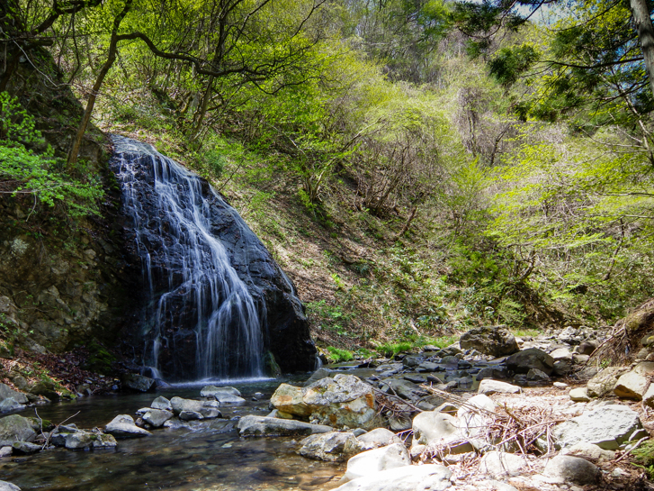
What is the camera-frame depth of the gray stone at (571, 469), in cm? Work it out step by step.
Opposite edges: (547, 462), (599, 477)
Physical size parallel to the image plane: about 30.9 cm
Size in the image = sqrt((599 - 547)^2 + (477 - 462)^2) = 54 px
Focal length: about 420 px
Depth = focal length * physical size / size in the image = 420 * 30.9 / 54 = 240.3 cm
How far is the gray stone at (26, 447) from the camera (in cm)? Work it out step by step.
Opposite edges: (11, 446), (42, 448)
Physical size parallel to the image plane: about 29.4 cm
Size in the image = sqrt((42 - 11)^2 + (448 - 446)^2) = 31 px
Depth = focal length * physical size / size in the image = 420 * 29.4 / 31 = 398.3 cm
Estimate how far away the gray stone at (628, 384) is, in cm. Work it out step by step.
Opposite edges: (617, 380), (645, 391)
Physical size parallel to the image plane: about 25.6 cm
Size in the image = sqrt((645 - 617)^2 + (391 - 380)^2) = 30 px
Depth = focal length * physical size / size in the image = 420 * 25.6 / 30 = 358.4 cm
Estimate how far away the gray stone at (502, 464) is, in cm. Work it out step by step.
Opposite edges: (481, 460), (525, 466)
Physical size parallel to the image plane: about 29.0 cm
Size in the image = sqrt((525 - 481)^2 + (466 - 460)^2) = 44 px
Depth = focal length * physical size / size in the image = 420 * 29.0 / 44 = 276.8 cm
